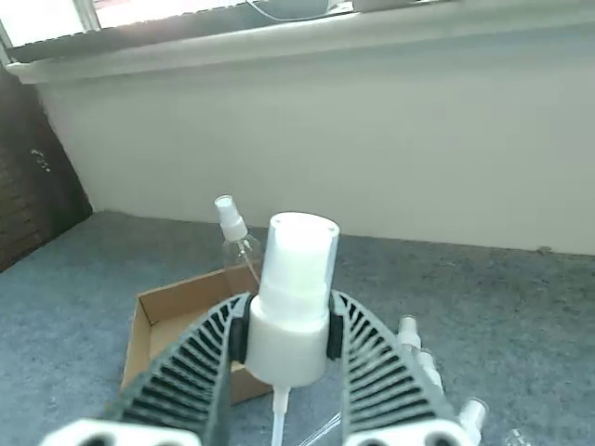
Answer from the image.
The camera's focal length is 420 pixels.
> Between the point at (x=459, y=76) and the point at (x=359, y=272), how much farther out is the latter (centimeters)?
7.9
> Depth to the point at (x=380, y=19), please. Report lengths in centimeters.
38.4
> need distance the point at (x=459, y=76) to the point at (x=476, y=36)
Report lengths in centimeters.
3.8
